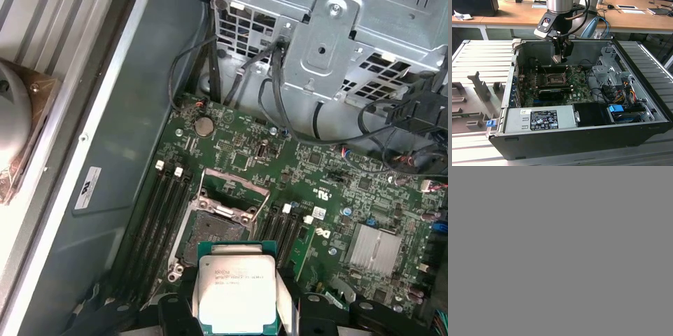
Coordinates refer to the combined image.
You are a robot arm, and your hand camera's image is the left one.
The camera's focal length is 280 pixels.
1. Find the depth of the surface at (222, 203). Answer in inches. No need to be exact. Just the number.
12
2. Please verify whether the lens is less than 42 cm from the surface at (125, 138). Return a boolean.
True
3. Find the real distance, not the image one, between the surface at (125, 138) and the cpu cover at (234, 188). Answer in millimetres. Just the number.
125
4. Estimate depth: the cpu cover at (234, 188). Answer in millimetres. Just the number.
294
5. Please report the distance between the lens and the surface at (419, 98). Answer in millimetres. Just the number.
222
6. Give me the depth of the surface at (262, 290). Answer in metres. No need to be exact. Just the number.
0.15
